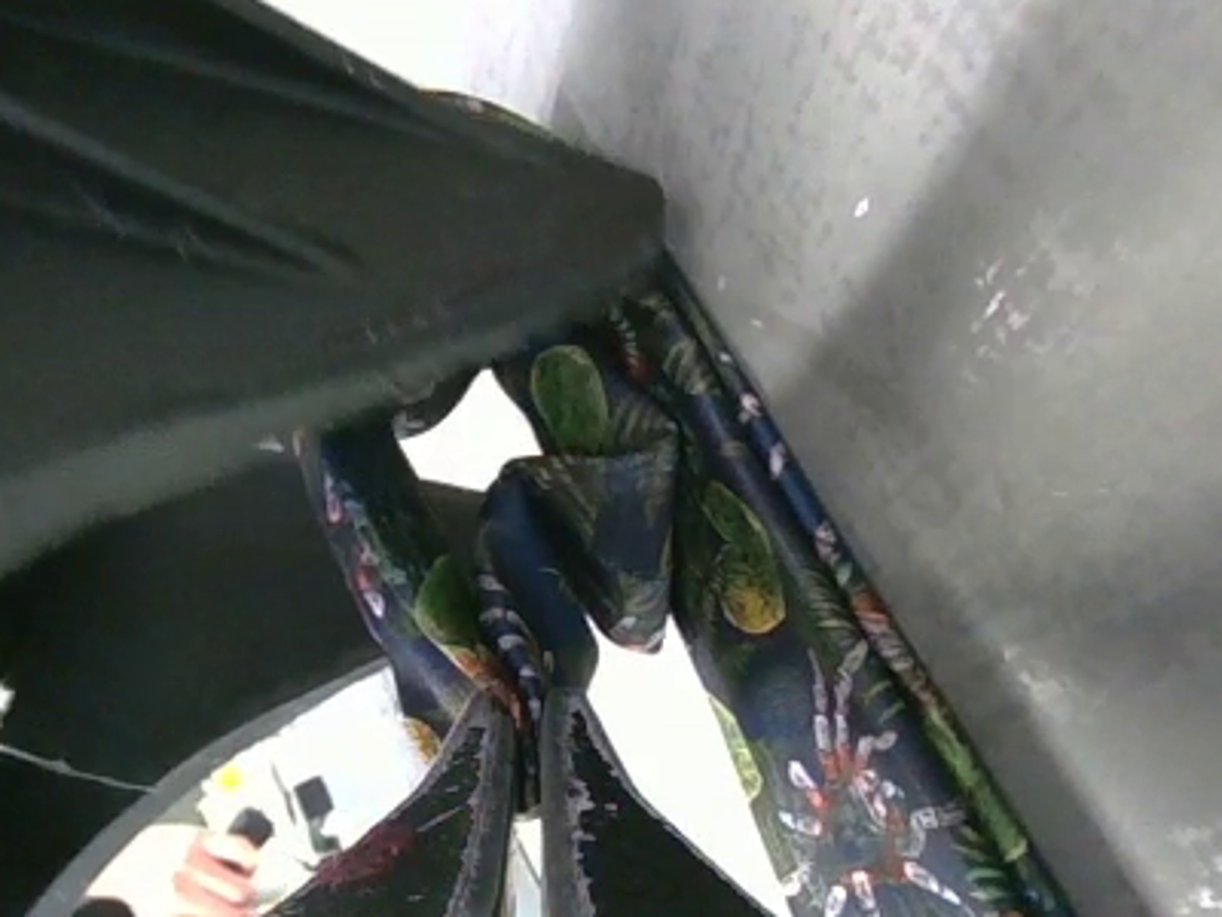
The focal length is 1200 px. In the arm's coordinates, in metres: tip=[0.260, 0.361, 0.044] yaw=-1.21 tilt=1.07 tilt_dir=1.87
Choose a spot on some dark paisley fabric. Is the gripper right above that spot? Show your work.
Dark paisley fabric: pixel (664, 508)
Going straight down, the gripper lands at: (694, 643)
Offset right in the picture ~ -0.008 m
Offset up in the picture ~ 0.018 m
Picture right, in the arm's axes = (cos(yaw), sin(yaw)) = (cos(-1.21), sin(-1.21)) = (0.353, -0.936)
Picture up, in the arm's axes = (-sin(yaw), cos(yaw)) = (0.936, 0.353)
Move = offset right * picture right + offset up * picture up = -0.008 * (0.353, -0.936) + 0.018 * (0.936, 0.353) = (0.014, 0.014) m
Target = tip + move = (0.260, 0.361) + (0.014, 0.014) = (0.274, 0.375) m
Length of the move = sqrt(0.014**2 + 0.014**2) = 0.01980 m
Lined up (within 0.02 m)? 0.01980 < 0.02, so yes
